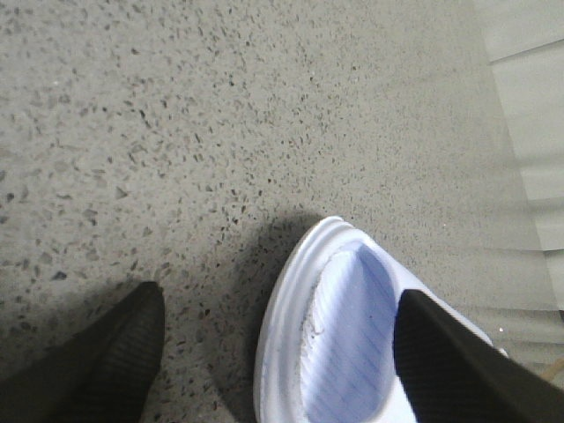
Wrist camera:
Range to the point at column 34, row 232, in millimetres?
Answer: 104 millimetres
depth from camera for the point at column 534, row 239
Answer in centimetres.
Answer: 69.1 centimetres
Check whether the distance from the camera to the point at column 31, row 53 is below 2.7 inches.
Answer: no
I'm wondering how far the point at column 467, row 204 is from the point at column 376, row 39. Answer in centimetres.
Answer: 20.2 centimetres
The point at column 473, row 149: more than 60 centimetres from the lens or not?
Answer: no
